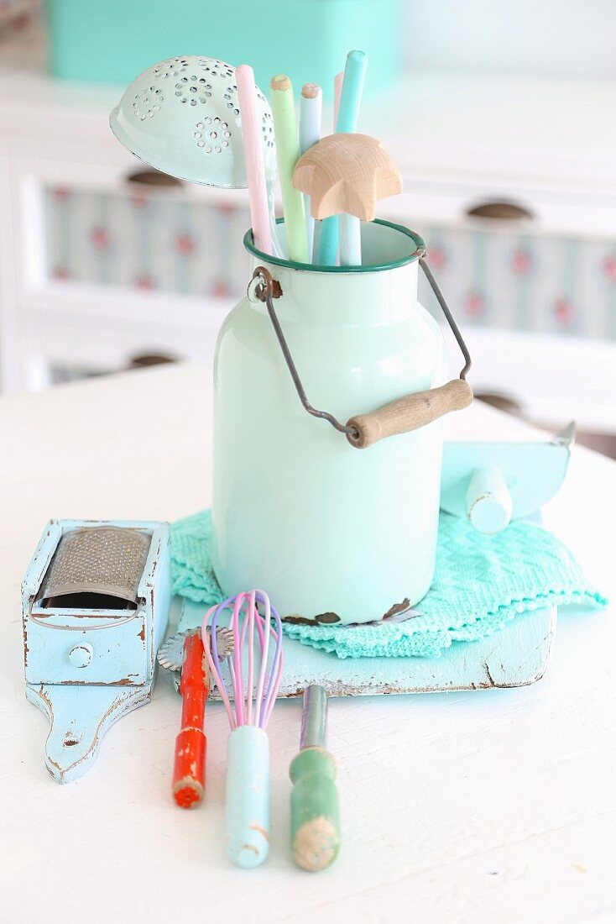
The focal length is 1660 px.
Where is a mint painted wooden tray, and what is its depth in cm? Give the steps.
Location: (417, 674)
Edges: (180, 627), (548, 658)
Apparent span = √((548 - 180)² + (658 - 627)²) = 369 px
Actual span ≈ 24.0 cm
Distance from the camera = focal length × actual span / apparent span = 1660 × 24.0 / 369 = 108.0 cm
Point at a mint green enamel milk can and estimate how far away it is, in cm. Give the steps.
Location: (331, 432)
Edges: (318, 620), (362, 227)
Apparent span = √((362 - 318)² + (620 - 227)²) = 395 px
Actual span ≈ 25.1 cm
Distance from the camera = focal length × actual span / apparent span = 1660 × 25.1 / 395 = 105.5 cm
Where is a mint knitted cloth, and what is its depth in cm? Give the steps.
Location: (448, 602)
Edges: (174, 588), (596, 591)
Apparent span = √((596 - 174)² + (591 - 588)²) = 422 px
Actual span ≈ 29.1 cm
Distance from the camera = focal length × actual span / apparent span = 1660 × 29.1 / 422 = 114.5 cm
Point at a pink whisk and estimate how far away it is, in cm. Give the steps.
Location: (248, 715)
Edges: (246, 593), (248, 865)
Apparent span = √((248 - 246)² + (865 - 593)²) = 272 px
Actual span ≈ 16.3 cm
Distance from the camera = focal length × actual span / apparent span = 1660 × 16.3 / 272 = 99.5 cm
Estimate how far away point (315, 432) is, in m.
1.039
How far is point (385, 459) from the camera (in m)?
1.051
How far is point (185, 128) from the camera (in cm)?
102.5
